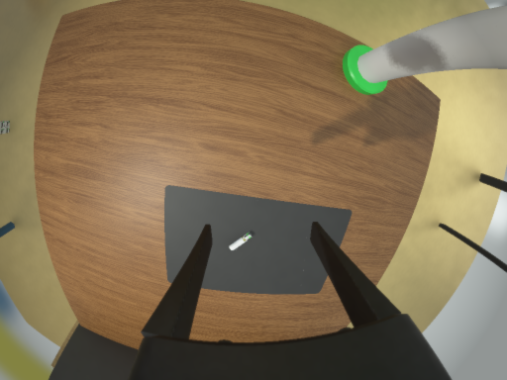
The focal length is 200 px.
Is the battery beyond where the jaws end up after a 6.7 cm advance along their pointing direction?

yes

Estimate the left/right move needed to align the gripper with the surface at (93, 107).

Roughly 28.0 cm to the left for the surface at (93, 107).

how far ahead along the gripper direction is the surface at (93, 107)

Approx. 16.4 cm.

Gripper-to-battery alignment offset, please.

It needs 2.2 cm to the left and 11.0 cm down.

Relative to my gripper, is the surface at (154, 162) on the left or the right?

left

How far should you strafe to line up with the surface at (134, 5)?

21.3 cm to the left to line up with the surface at (134, 5).

